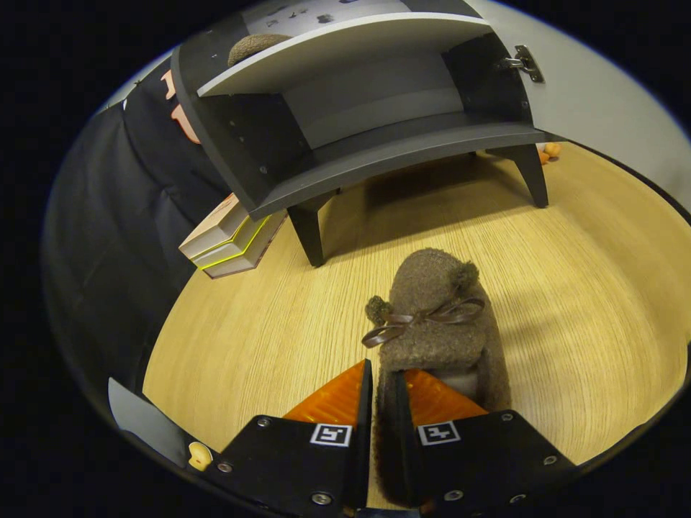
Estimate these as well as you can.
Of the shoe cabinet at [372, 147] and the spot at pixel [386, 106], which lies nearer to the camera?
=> the shoe cabinet at [372, 147]
